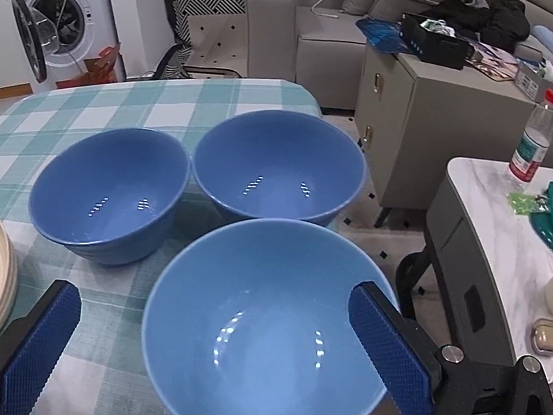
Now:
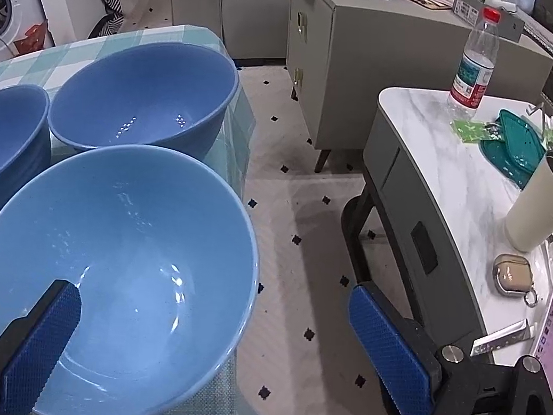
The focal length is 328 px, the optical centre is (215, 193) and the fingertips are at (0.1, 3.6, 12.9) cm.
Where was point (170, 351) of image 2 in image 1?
[306, 402]
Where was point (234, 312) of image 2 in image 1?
[371, 384]
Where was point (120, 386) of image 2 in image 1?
out of view
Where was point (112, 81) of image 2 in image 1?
[244, 143]
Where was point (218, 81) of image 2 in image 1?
[348, 163]
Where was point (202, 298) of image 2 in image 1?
[338, 364]
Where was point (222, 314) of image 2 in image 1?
[358, 383]
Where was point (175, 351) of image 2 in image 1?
[311, 404]
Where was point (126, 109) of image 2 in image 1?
[253, 169]
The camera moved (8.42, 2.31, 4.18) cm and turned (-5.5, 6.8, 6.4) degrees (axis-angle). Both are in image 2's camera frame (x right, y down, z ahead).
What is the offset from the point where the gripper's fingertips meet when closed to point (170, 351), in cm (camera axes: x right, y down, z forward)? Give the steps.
Same point in image 1: (306, 402)
Lens distortion: too large to triangulate
Depth ≈ 18.2 cm
Right of the camera ≈ -2.7 cm
Down from the camera ≈ 9.6 cm
From the fingertips = (right, down, depth) - fingertips = (-2.7, 9.6, 18.2) - (0.1, 3.6, 12.9) = (-2.8, 6.0, 5.3) cm
Between the fingers? no
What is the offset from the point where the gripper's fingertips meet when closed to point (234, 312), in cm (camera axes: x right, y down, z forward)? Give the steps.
Same point in image 1: (371, 384)
Lens distortion: too large to triangulate
Depth ≈ 14.7 cm
Right of the camera ≈ 0.9 cm
Down from the camera ≈ 5.6 cm
From the fingertips = (right, down, depth) - fingertips = (0.9, 5.6, 14.7) - (0.1, 3.6, 12.9) = (0.8, 2.0, 1.8) cm
Between the fingers? no
